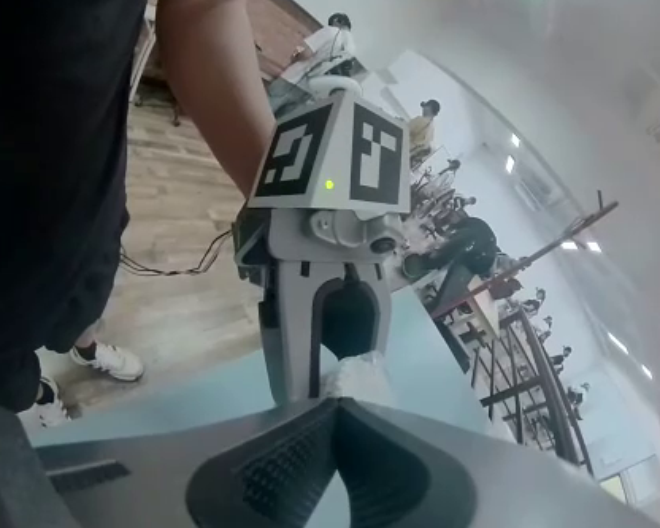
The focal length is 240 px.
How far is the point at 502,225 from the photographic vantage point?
4.600 metres

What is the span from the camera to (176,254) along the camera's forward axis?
1.307m

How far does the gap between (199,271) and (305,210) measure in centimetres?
136.2

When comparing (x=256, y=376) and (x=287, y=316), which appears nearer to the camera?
(x=287, y=316)

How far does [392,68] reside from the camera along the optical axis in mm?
3056

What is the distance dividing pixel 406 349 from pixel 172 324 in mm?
1061

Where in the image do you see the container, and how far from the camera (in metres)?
(354,376), 0.136 metres

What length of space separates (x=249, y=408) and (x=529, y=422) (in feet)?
17.562

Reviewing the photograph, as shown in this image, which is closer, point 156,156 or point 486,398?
point 486,398

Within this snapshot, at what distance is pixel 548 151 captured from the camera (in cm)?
200.7

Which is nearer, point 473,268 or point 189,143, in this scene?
point 473,268

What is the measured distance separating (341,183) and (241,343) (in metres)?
1.250

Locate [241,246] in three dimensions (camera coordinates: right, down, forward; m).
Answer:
(-0.058, -0.012, 0.153)

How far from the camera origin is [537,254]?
2.937ft

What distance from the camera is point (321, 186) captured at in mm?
114

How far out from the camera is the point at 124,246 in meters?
1.111

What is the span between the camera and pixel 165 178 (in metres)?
1.560

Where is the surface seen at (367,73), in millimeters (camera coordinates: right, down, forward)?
(507, -2812, 3031)
